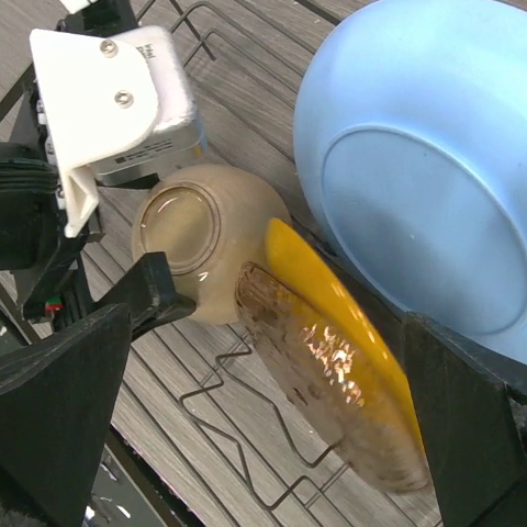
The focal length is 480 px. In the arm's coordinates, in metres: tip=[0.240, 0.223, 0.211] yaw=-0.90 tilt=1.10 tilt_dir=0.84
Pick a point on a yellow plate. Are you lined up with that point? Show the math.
Yellow plate: at (296, 266)
Spot straight below the gripper: (316, 331)
Gap right in the image ≈ -0.009 m
Gap up in the image ≈ 0.032 m
Image right, in the arm's axes = (cos(yaw), sin(yaw)) = (cos(-0.90), sin(-0.90)) = (0.622, -0.783)
Image up, in the arm's axes = (-sin(yaw), cos(yaw)) = (0.783, 0.622)
Move = gap right * image right + gap up * image up = -0.009 * (0.622, -0.783) + 0.032 * (0.783, 0.622) = (0.019, 0.027) m
Goal = tip + move = (0.240, 0.223) + (0.019, 0.027) = (0.259, 0.250) m
Length of the move = sqrt(0.019^2 + 0.027^2) = 0.033 m
Lined up (within 0.02 m)? 0.033 >= 0.02, so no
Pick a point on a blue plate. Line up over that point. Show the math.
Blue plate: at (496, 186)
Spot straight below the gripper: (316, 331)
Gap right in the image ≈ 0.075 m
Gap up in the image ≈ 0.048 m
Image right, in the arm's axes = (cos(yaw), sin(yaw)) = (cos(-0.90), sin(-0.90)) = (0.622, -0.783)
Image up, in the arm's axes = (-sin(yaw), cos(yaw)) = (0.783, 0.622)
Move = gap right * image right + gap up * image up = 0.075 * (0.622, -0.783) + 0.048 * (0.783, 0.622) = (0.084, -0.029) m
Goal = tip + move = (0.240, 0.223) + (0.084, -0.029) = (0.324, 0.194) m
Length of the move = sqrt(0.084^2 + (-0.029)^2) = 0.089 m
Lined up already (within 0.02 m)? 0.089 >= 0.02, so no
